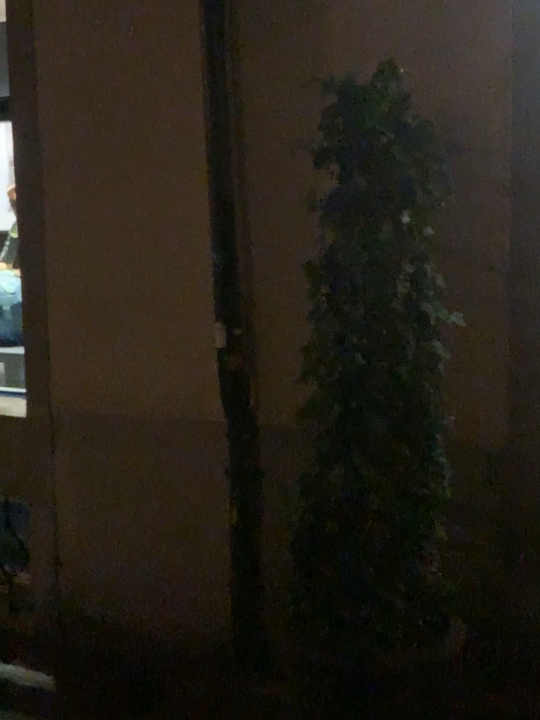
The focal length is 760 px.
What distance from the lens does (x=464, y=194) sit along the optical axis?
8.34ft

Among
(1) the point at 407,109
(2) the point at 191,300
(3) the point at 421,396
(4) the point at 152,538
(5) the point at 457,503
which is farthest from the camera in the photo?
(4) the point at 152,538

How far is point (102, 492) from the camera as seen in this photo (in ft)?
10.6

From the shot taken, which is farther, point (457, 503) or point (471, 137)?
point (457, 503)

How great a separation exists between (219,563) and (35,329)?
1257 millimetres

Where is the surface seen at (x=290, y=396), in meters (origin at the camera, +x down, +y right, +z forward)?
(0.14, 0.08, 2.87)

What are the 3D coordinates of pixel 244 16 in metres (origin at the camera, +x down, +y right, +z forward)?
(-1.25, -0.09, 2.72)

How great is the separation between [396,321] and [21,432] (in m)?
1.93

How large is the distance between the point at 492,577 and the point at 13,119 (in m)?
2.62

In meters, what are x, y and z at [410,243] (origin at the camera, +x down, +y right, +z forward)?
(-0.34, 0.41, 2.21)

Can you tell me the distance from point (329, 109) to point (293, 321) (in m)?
0.83

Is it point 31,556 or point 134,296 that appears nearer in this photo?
point 134,296

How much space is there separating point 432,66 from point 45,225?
1680 mm

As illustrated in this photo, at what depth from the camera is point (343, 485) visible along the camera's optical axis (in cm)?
225

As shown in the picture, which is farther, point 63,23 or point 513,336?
point 63,23

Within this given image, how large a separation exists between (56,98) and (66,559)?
6.49 ft

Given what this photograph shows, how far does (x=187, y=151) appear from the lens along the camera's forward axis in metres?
2.89

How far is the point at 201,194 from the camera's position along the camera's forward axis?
2879 millimetres

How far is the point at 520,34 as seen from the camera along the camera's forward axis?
7.91 ft

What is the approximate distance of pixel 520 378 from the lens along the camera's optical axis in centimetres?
261

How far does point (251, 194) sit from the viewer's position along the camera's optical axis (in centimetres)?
282

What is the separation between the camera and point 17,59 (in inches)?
122

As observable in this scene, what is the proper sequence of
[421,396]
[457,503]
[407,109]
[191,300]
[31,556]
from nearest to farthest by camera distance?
[421,396]
[407,109]
[457,503]
[191,300]
[31,556]
